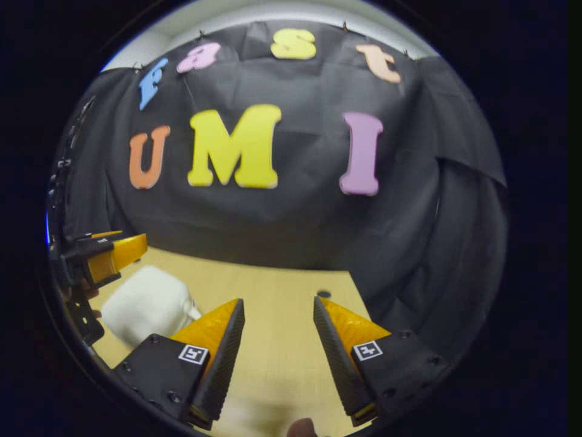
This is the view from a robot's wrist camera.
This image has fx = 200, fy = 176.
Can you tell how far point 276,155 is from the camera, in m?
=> Close to 0.658 m.
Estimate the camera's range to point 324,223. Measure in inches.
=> Point 324,223 sits about 29.1 in away.
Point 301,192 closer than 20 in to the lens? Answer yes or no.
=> No.
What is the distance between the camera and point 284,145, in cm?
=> 64.6 cm from the camera.
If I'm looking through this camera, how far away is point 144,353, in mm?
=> 50 mm.
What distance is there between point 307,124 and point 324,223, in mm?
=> Close to 411 mm.
